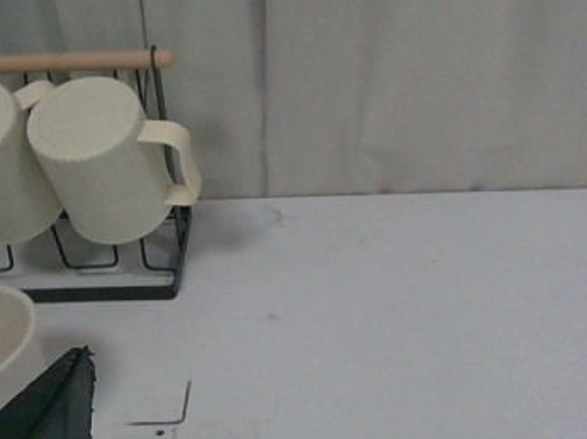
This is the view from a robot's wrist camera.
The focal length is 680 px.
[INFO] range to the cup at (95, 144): 43 centimetres
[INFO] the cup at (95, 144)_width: 9 centimetres
